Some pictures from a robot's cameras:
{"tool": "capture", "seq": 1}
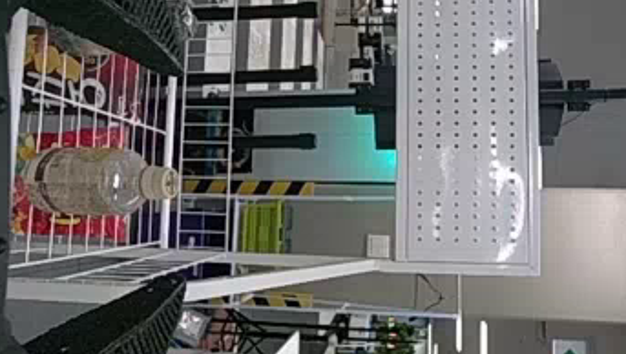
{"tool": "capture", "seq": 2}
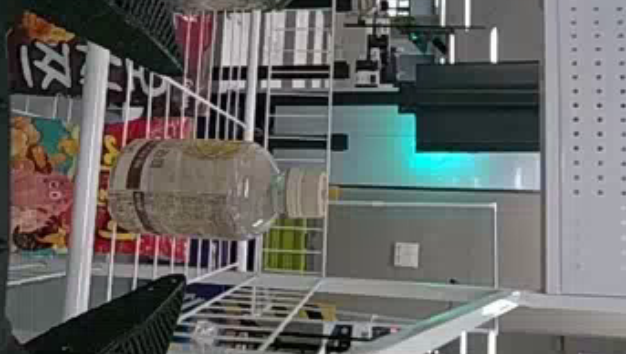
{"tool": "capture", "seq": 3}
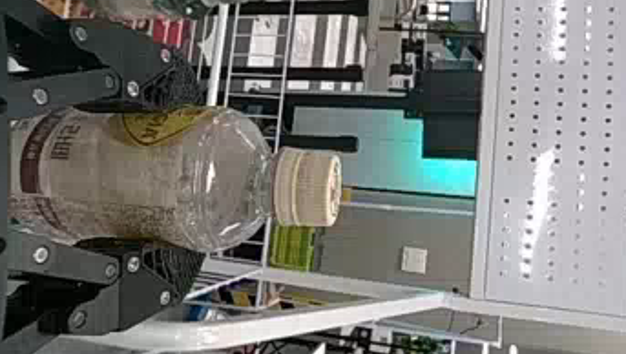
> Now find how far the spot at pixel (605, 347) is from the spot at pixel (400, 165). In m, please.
1.29 m or so.
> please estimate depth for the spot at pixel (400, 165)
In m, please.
Maybe 2.14 m.
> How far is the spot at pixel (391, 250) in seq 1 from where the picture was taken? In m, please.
Roughly 2.14 m.
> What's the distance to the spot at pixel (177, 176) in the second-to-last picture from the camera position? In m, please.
I'd estimate 0.23 m.
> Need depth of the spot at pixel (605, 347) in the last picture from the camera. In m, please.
The depth is 1.74 m.
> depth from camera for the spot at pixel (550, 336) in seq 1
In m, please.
Close to 2.74 m.
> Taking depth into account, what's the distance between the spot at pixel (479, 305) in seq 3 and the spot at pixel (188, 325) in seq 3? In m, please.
0.31 m or so.
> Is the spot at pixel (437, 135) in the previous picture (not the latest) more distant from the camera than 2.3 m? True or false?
False.
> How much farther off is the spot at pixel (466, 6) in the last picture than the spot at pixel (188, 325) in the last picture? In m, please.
Just about 7.41 m.
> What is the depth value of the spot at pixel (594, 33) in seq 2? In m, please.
Somewhere near 0.42 m.
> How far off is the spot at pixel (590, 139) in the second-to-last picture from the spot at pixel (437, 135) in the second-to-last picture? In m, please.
That's roughly 1.03 m.
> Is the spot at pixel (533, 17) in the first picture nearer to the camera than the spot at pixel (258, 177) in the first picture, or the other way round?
The spot at pixel (533, 17) in the first picture.
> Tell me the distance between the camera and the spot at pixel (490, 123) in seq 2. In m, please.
Depth: 1.36 m.
